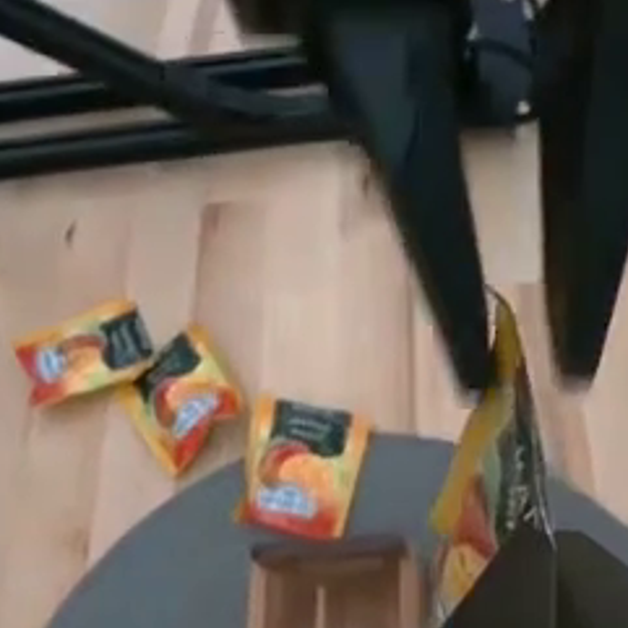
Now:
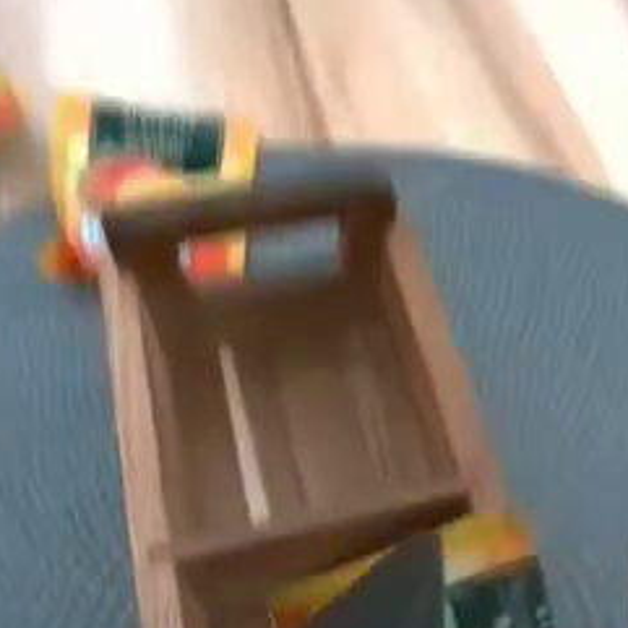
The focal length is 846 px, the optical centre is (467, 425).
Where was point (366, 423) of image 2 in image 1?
out of view
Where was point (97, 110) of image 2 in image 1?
[278, 407]
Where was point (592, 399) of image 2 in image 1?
out of view
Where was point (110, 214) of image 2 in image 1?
[255, 548]
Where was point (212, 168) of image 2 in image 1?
[339, 450]
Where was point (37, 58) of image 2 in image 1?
[255, 347]
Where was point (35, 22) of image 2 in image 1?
[257, 317]
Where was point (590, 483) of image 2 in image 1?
out of view
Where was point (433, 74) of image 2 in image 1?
hidden
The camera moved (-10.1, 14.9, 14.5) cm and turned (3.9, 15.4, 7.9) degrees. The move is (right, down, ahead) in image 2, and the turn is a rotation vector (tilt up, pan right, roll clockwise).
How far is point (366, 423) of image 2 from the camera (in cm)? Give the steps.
Same point in image 1: out of view, so can't triangulate
Estimated depth ≈ 23.8 cm
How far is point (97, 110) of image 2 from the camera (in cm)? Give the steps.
Same point in image 1: (278, 407)
Lens distortion: small
With the camera's turn undone = (278, 407) rotated by (-3.9, -15.4, -7.9) degrees = (21, 512)
Disparity in y = 512 - 110 = 402 px
Pixels from centre = 512 - 425 = 87 px
Depth = (focal length * move down - pixels from centre * move ahead) / disparity = (846 * 14.9 - 87 * 14.5) / 402 = (12605.4 - 1261.5) / 402 = 11343.9 / 402 = 28.2 cm
